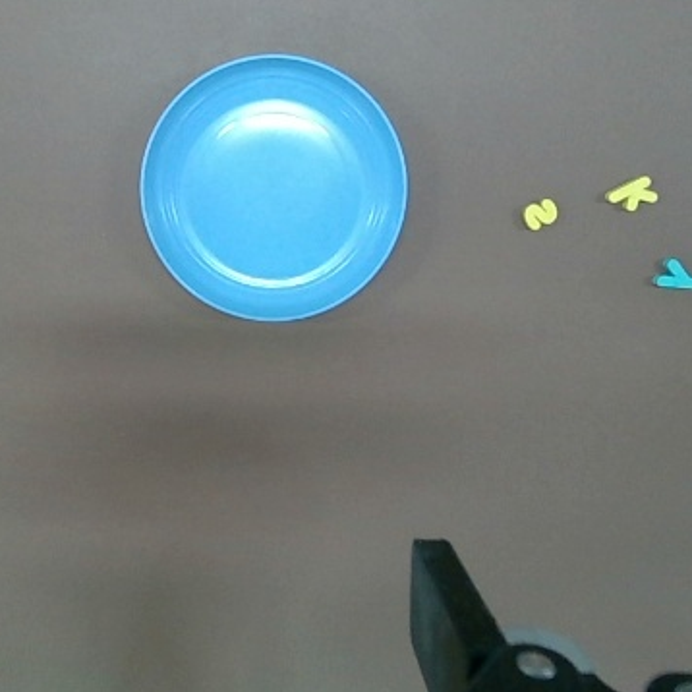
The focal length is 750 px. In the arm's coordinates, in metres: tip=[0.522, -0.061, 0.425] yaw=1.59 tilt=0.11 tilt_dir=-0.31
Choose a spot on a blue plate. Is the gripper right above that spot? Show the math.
Blue plate: pixel (275, 163)
Going straight down, the gripper lands at: (246, 247)
Gap right in the image ≈ 0.023 m
Gap up in the image ≈ 0.065 m
Image right, in the arm's axes = (cos(yaw), sin(yaw)) = (cos(1.59), sin(1.59)) = (-0.019, 1.000)
Image up, in the arm's axes = (-sin(yaw), cos(yaw)) = (-1.000, -0.019)
Move = gap right * image right + gap up * image up = 0.023 * (-0.019, 1.000) + 0.065 * (-1.000, -0.019) = (-0.065, 0.022) m
Goal = tip + move = (0.522, -0.061) + (-0.065, 0.022) = (0.457, -0.039) m
Length of the move = sqrt((-0.065)^2 + 0.022^2) = 0.069 m
Lined up (within 0.02 m)? 0.069 >= 0.02, so no
